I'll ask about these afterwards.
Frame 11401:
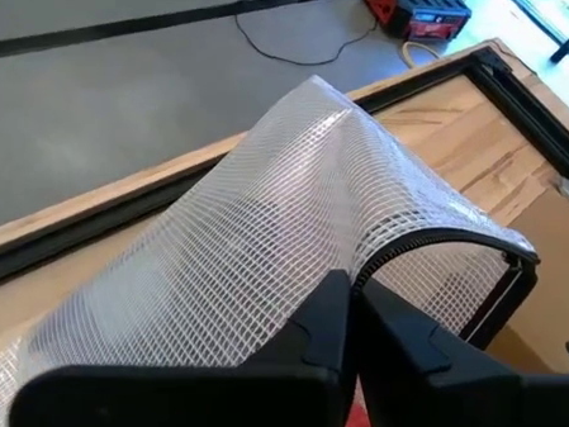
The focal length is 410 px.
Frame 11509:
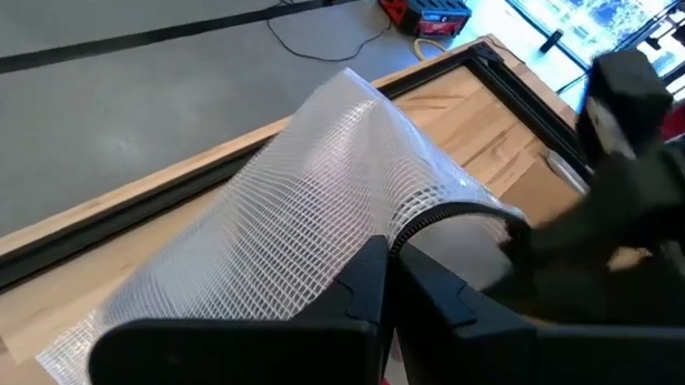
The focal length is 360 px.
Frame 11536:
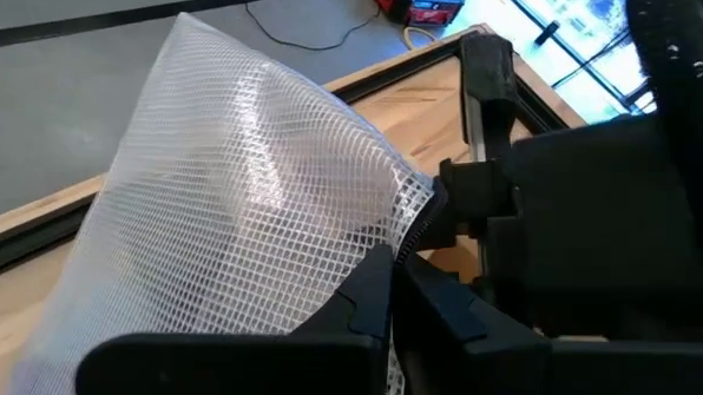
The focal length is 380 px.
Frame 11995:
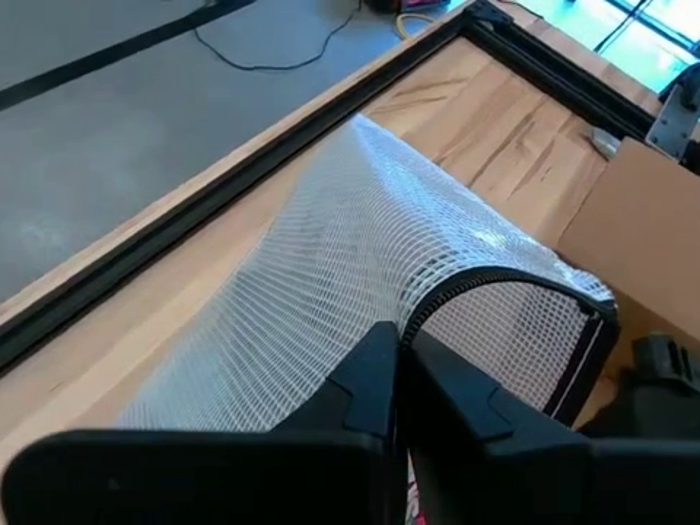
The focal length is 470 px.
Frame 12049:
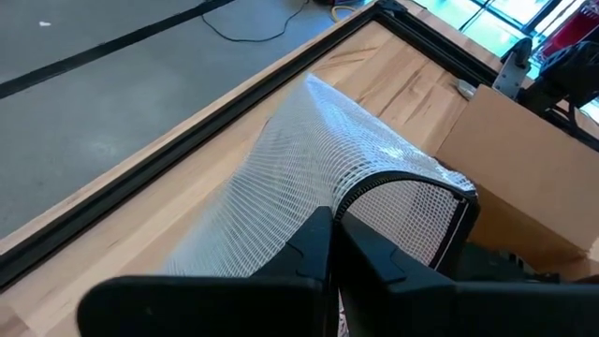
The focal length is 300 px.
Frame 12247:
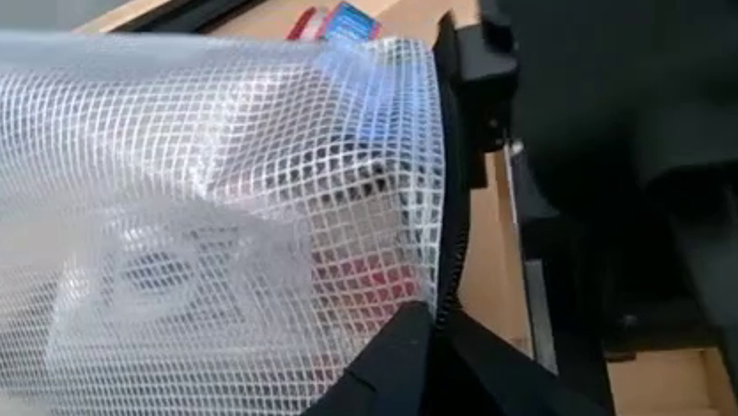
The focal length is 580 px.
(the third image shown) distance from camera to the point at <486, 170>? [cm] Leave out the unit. 15
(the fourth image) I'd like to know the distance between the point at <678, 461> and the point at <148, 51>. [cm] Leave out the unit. 188
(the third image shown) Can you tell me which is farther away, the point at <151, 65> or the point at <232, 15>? point at <232, 15>
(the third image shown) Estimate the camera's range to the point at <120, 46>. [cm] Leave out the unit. 135
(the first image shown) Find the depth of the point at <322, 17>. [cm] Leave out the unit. 202
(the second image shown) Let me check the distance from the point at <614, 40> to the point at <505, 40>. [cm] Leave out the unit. 83
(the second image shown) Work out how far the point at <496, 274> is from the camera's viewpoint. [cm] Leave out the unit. 15
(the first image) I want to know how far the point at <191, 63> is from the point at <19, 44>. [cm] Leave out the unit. 55
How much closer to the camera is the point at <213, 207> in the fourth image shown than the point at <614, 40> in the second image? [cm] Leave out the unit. 222
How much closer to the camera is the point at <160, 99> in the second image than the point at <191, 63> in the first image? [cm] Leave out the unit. 24
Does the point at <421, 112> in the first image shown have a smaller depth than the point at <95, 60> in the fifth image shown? yes
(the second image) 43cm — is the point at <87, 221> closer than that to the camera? yes
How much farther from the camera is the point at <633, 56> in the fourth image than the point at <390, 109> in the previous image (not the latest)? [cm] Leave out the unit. 200
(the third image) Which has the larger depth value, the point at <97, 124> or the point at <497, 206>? point at <97, 124>
